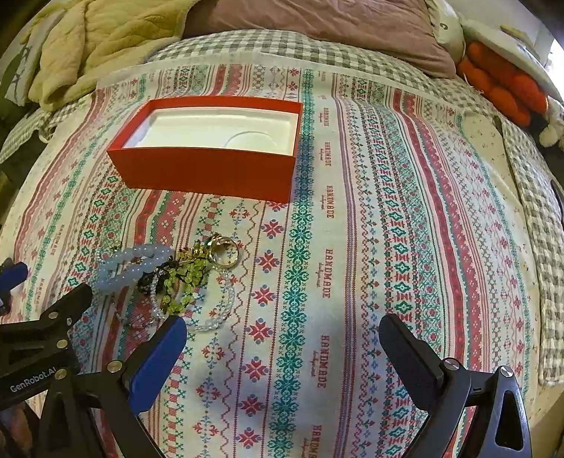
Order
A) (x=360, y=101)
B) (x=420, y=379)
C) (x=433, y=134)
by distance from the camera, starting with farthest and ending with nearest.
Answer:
(x=360, y=101), (x=433, y=134), (x=420, y=379)

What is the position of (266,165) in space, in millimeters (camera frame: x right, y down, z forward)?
(-12, -49, 171)

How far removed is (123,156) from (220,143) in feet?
0.307

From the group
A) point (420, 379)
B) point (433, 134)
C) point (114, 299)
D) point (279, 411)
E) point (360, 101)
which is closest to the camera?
point (420, 379)

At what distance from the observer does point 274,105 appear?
21.3 cm

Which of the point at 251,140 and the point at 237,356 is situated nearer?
the point at 237,356

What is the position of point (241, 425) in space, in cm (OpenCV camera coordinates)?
(-2.9, 13.4, 11.4)

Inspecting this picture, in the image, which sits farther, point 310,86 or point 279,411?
point 310,86

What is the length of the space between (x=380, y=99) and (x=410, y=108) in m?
0.061

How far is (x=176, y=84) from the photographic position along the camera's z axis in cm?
31.7

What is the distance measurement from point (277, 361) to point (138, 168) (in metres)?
0.205

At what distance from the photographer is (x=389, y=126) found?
0.917 feet

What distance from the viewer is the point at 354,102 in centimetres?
31.0

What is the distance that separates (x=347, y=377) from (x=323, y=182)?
0.177m

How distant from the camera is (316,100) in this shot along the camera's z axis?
29.3cm

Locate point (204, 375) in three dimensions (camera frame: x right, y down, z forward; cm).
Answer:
(-5.5, 10.1, 13.0)

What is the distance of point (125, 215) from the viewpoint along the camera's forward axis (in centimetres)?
19.0

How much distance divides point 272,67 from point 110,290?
38.2 centimetres

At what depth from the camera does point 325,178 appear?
0.747 ft

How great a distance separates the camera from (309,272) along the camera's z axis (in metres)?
0.177

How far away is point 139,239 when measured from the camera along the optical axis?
179 mm

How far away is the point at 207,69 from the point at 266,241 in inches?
13.38
